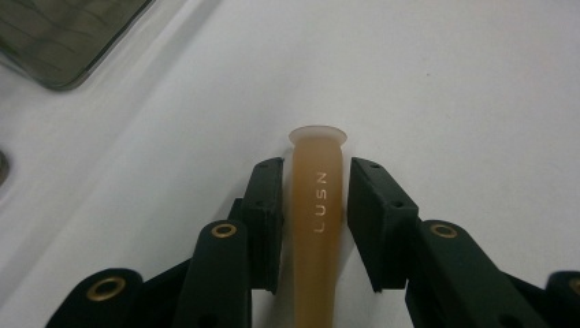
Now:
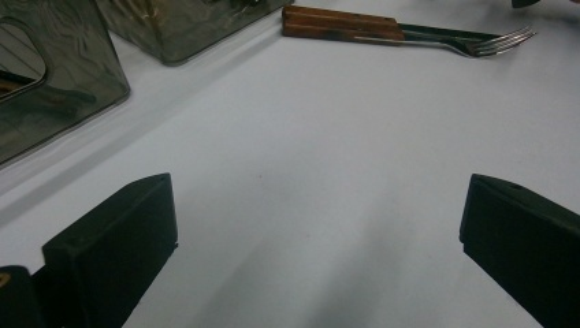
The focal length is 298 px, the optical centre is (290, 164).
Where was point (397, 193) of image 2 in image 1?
hidden
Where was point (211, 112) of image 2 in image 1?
[149, 169]
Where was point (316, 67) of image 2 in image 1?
[293, 36]
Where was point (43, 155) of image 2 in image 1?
out of view
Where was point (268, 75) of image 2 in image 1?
[222, 71]
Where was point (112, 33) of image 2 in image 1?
out of view
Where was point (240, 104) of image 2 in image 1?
[190, 142]
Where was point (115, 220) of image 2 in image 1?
on the gripper
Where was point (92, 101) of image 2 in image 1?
out of view
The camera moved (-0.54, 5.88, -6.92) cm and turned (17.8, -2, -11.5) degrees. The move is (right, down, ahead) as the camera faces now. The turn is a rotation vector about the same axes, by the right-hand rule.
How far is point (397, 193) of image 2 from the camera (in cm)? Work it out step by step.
Match in image 1: hidden, so can't triangulate
Depth ≈ 15.8 cm
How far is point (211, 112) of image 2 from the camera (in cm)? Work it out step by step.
Match in image 1: (149, 169)
Lens distortion: small
Corrected for the turn = (149, 169) rotated by (-17.8, 2, 11.5) degrees = (149, 235)
Parallax in y = 235 - 112 = 123 px
Pixels from centre = 235 - 164 = 71 px
Depth = (focal length * move down - pixels from centre * move ahead) / parallax = (298 * 5.88 - 71 * (-6.92)) / 123 = (1752.24 - (-491.32)) / 123 = 2243.56 / 123 = 18.2 cm
